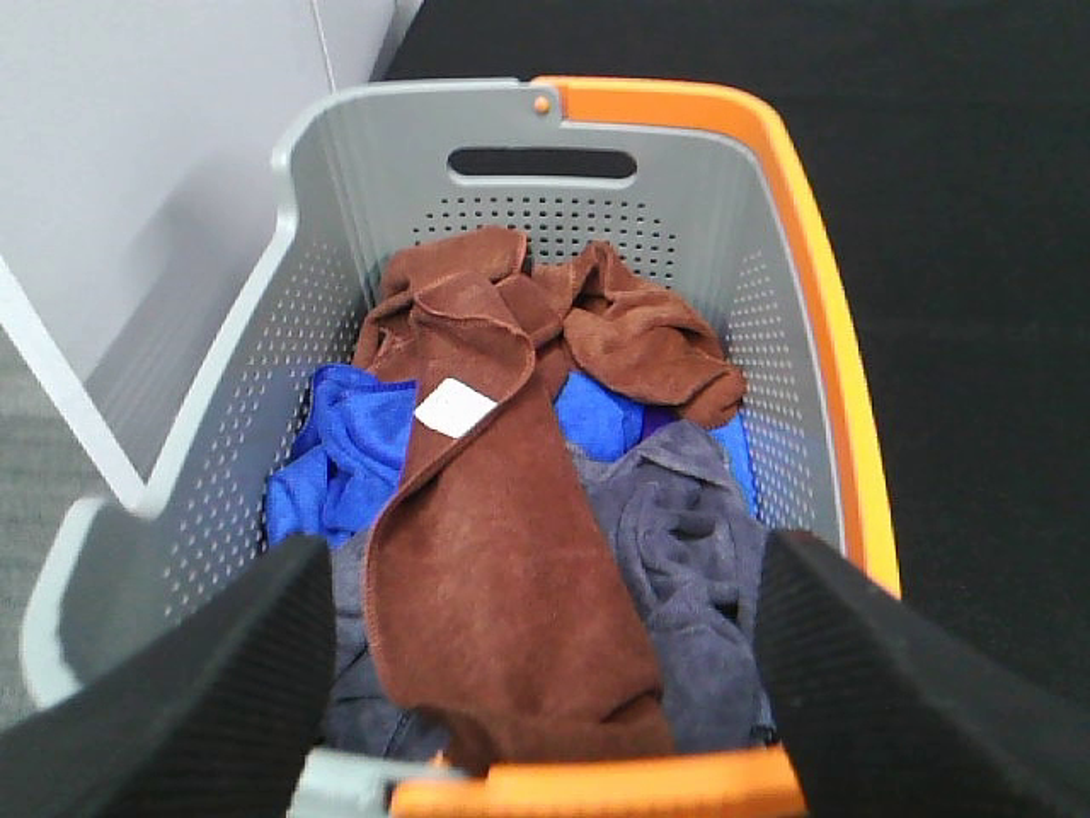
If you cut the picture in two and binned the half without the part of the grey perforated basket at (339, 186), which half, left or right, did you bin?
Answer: right
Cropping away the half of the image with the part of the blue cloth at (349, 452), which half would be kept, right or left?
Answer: right
